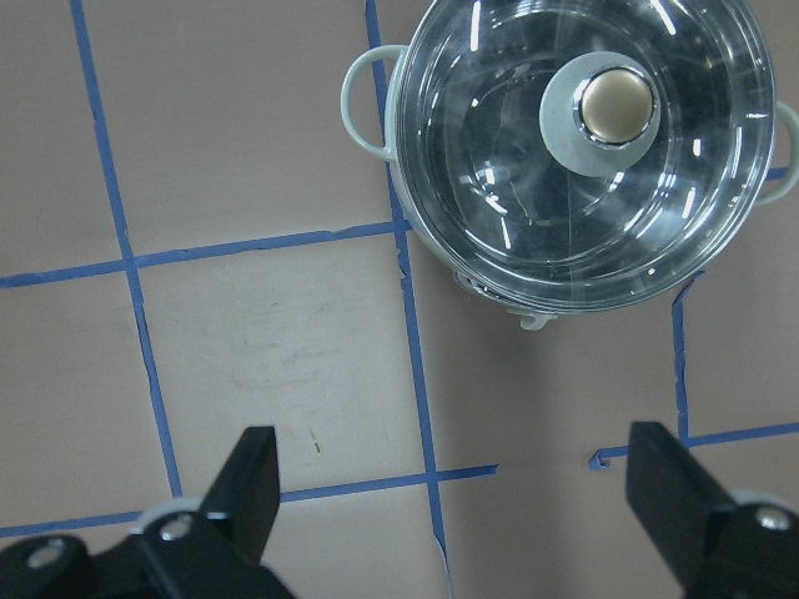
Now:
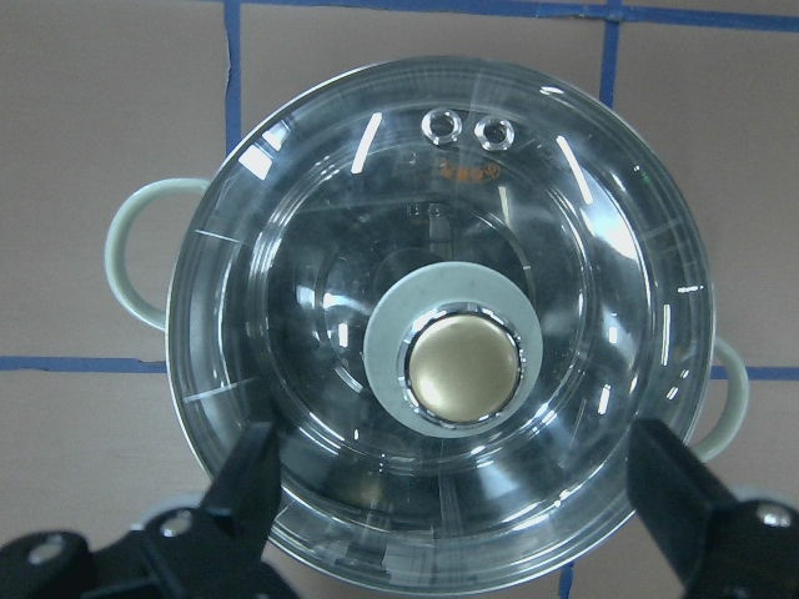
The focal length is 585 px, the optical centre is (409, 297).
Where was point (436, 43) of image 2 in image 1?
out of view
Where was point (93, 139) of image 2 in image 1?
[271, 64]
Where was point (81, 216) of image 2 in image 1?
[271, 126]
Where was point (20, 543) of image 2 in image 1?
on the gripper
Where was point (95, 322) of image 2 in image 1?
[291, 207]
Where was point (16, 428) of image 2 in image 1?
[244, 299]
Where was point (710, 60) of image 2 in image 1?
out of view
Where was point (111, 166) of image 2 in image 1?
[288, 83]
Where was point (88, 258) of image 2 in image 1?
[279, 158]
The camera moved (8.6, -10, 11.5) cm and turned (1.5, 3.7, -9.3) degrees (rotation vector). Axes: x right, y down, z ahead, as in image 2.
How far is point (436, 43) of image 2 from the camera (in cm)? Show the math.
Same point in image 1: out of view, so can't triangulate
Depth ≈ 36.9 cm
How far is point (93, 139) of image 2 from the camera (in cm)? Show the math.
Same point in image 1: (271, 64)
Lens distortion: small
Without the rotation = (271, 64) rotated by (-1.5, -3.7, 9.3) degrees = (271, 56)
Disparity in x = 271 - 93 = 178 px
Pixels from centre = 271 - 409 = -138 px
Depth = (focal length · move right - pixels from centre · move ahead) / disparity = (585 · 8.6 - (-138) · 11.5) / 178 = (5031 - (-1587)) / 178 = 6618 / 178 = 37.2 cm
